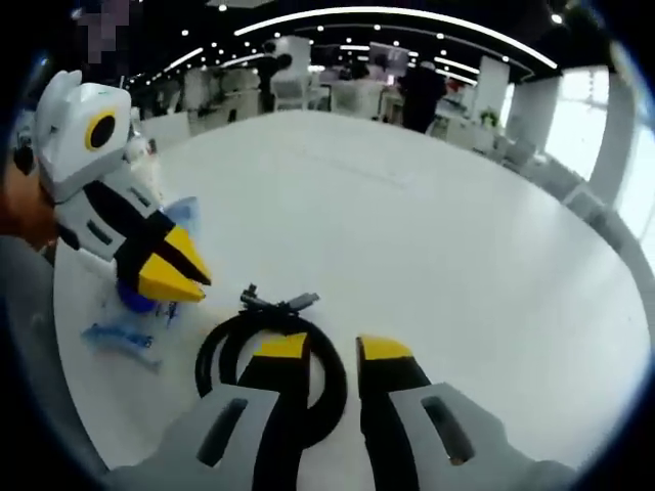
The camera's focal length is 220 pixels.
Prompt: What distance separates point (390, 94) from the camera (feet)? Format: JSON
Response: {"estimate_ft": 8.4}

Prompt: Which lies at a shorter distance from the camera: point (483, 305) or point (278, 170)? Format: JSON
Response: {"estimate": "point (483, 305)"}

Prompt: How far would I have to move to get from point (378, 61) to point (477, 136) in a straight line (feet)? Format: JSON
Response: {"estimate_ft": 5.7}

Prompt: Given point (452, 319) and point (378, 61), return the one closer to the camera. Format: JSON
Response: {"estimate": "point (452, 319)"}

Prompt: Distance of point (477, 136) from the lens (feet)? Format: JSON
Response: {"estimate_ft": 7.0}

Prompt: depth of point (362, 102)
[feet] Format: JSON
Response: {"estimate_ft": 6.9}

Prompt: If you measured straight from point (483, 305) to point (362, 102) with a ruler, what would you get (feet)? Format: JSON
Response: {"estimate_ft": 8.4}

